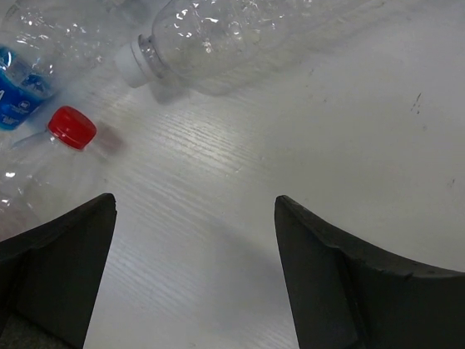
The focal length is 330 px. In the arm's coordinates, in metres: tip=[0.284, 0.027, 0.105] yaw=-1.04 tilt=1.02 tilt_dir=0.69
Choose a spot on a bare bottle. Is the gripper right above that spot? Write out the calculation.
Bare bottle: at (265, 12)
Where the gripper would land: (230, 202)
Error right in the picture ≈ 0.029 m
Error up in the picture ≈ 0.140 m
Picture right, in the arm's axes = (cos(yaw), sin(yaw)) = (cos(-1.04), sin(-1.04)) = (0.506, -0.862)
Picture up, in the arm's axes = (-sin(yaw), cos(yaw)) = (0.862, 0.506)
Move = error right · picture right + error up · picture up = 0.029 · (0.506, -0.862) + 0.140 · (0.862, 0.506) = (0.135, 0.046) m
New position = tip + move = (0.284, 0.027) + (0.135, 0.046) = (0.419, 0.073) m
Distance to move = √(0.135² + 0.046²) = 0.143 m
Lined up (within 0.02 m)? 0.143 ≥ 0.02, so no
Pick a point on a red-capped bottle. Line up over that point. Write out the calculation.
Red-capped bottle: at (24, 187)
Where the gripper would land: (230, 202)
Error right in the picture ≈ -0.184 m
Error up in the picture ≈ 0.011 m
Picture right, in the arm's axes = (cos(yaw), sin(yaw)) = (cos(-1.04), sin(-1.04)) = (0.506, -0.862)
Picture up, in the arm's axes = (-sin(yaw), cos(yaw)) = (0.862, 0.506)
Move = error right · picture right + error up · picture up = -0.184 · (0.506, -0.862) + 0.011 · (0.862, 0.506) = (-0.084, 0.164) m
New position = tip + move = (0.284, 0.027) + (-0.084, 0.164) = (0.200, 0.191) m
Distance to move = √((-0.084)² + 0.164²) = 0.184 m
Lined up before the move (within 0.02 m)? 0.184 ≥ 0.02, so no
